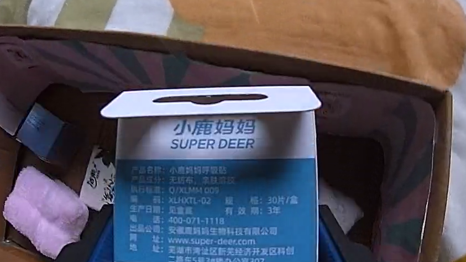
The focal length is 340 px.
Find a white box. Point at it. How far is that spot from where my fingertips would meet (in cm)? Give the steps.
Where the fingertips would meet: at (215, 219), depth ≈ 12.9 cm
White box: at (217, 168), depth ≈ 10.2 cm
Forward = object depth − fingertip depth = 10.2 − 12.9 = -2.7 cm
Right of the fingertips ≈ 0.0 cm
Down from the fingertips ≈ -2.3 cm
Straight-line distance = √(forward² + right² + down²) = √((-2.7)² + 0.0² + (-2.3)²) = 3.5 cm
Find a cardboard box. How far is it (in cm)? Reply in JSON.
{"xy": [383, 131], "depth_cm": 19.5}
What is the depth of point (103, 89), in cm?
26.6
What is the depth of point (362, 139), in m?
0.219
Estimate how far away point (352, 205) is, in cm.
19.0
